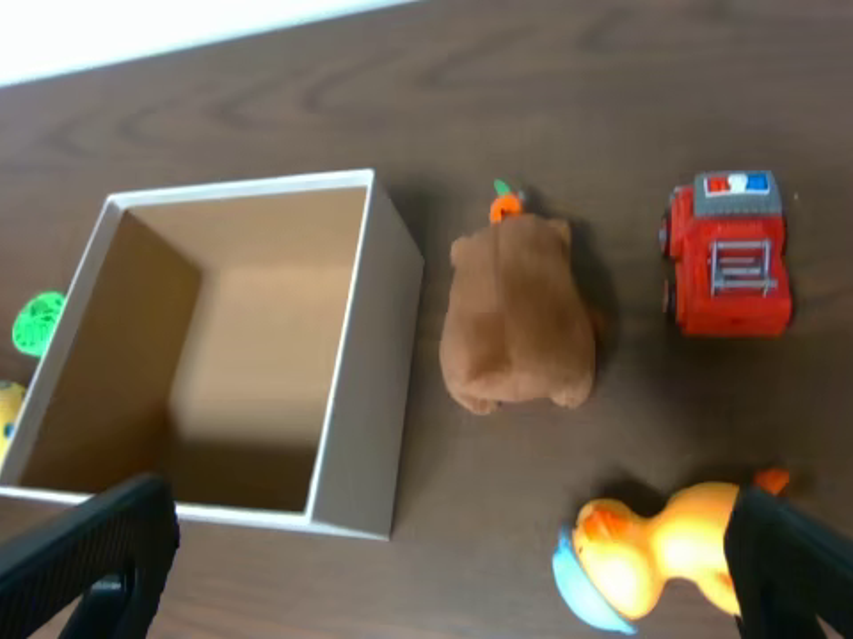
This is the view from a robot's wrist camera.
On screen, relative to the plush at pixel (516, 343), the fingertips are lower.
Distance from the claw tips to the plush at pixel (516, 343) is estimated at 20 cm.
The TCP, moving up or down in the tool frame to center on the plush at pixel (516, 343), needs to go 6 cm down.
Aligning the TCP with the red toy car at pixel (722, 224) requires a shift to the right.
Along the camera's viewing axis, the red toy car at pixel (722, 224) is 29 cm out.
